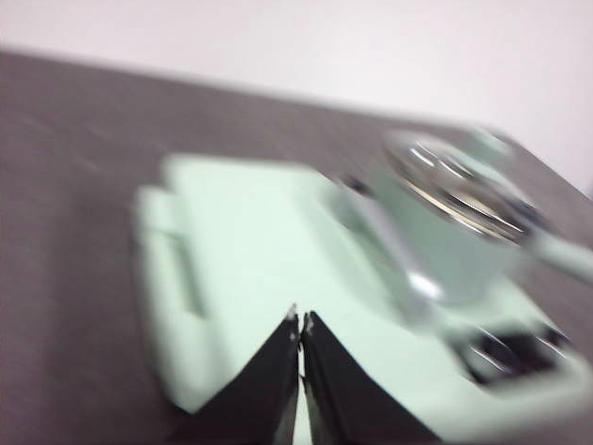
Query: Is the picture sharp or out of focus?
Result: Out of focus
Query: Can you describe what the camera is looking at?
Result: A blurry view shows a pale green, flat-topped object on a dark brown surface, with a rounded pot-like item with a shiny rim toward the right. A light-coloured wall is behind, and dark gripper tips poke in at the bottom.
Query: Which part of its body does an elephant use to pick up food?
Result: Its trunk
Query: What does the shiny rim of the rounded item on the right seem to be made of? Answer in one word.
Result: Metal
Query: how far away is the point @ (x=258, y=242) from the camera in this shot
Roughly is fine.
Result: around 33 cm
